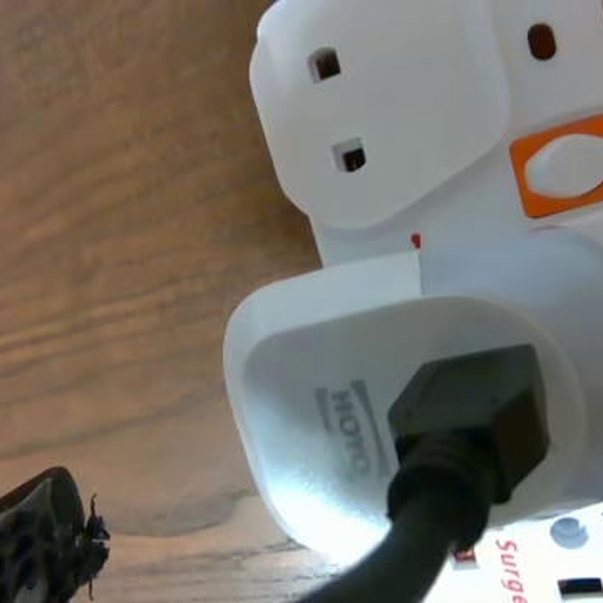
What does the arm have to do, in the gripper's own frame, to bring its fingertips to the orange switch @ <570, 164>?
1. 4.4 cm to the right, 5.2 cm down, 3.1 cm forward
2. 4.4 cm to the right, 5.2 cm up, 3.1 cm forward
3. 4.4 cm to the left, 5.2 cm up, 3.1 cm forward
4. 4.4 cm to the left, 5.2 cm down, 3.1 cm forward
2.
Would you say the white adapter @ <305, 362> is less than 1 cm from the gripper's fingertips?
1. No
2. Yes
1.
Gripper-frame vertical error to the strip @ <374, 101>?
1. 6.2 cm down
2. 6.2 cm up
2.
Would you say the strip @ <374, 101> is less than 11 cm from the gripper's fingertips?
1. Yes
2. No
1.
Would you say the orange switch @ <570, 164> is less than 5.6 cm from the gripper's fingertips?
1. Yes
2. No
2.
